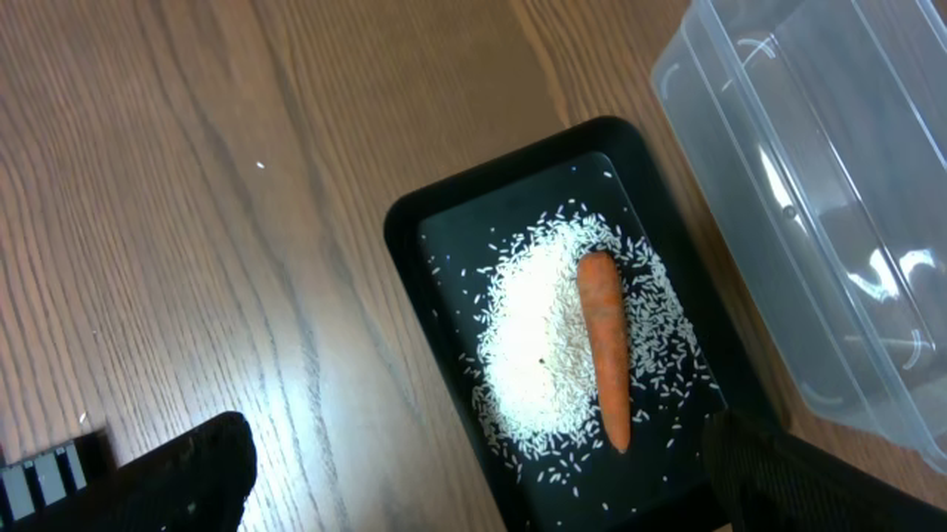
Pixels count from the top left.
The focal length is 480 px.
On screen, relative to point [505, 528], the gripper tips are higher.
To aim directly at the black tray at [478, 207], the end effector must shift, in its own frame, down.
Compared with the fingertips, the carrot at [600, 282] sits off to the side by 83 millimetres right.
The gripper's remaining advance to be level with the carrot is 217 millimetres.
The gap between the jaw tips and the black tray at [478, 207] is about 270 millimetres.
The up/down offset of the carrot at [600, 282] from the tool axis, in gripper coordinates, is 81 millimetres down.
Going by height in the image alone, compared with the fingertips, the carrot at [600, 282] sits higher.
